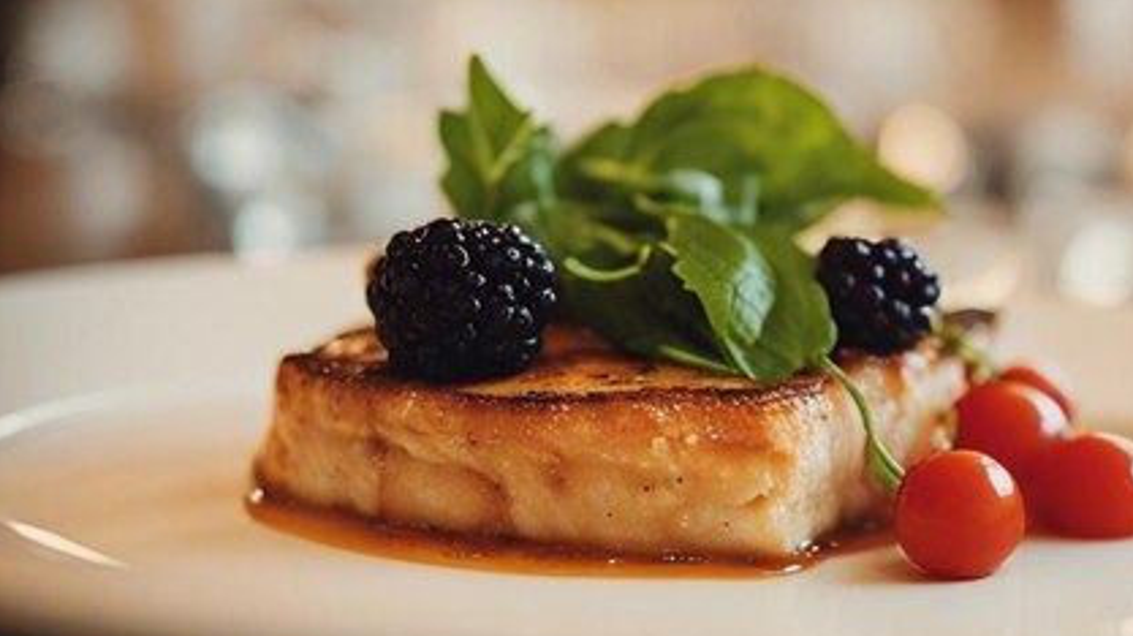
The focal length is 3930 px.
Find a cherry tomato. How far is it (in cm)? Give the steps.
Position in the image: (957, 515)
Endpoints: (895, 531), (1022, 498)
Span in the image = sqrt((1022 - 895)^2 + (531 - 498)^2) = 131 px
Real span: about 1.7 cm
Depth = focal length * real span / span in the image = 3930 * 1.7 / 131 = 51.0 cm
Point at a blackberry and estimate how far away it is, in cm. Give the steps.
Position in the image: (463, 300)
Endpoints: (370, 311), (555, 289)
Span in the image = sqrt((555 - 370)^2 + (311 - 289)^2) = 186 px
Real span: about 2.5 cm
Depth = focal length * real span / span in the image = 3930 * 2.5 / 186 = 52.8 cm
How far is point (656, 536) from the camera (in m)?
0.526
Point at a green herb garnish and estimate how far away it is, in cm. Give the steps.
Position in the image: (680, 216)
Endpoints: (441, 134), (936, 205)
Span in the image = sqrt((936 - 441)^2 + (205 - 134)^2) = 500 px
Real span: about 7.1 cm
Depth = focal length * real span / span in the image = 3930 * 7.1 / 500 = 55.8 cm
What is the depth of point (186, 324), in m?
0.597
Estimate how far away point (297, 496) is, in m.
0.544
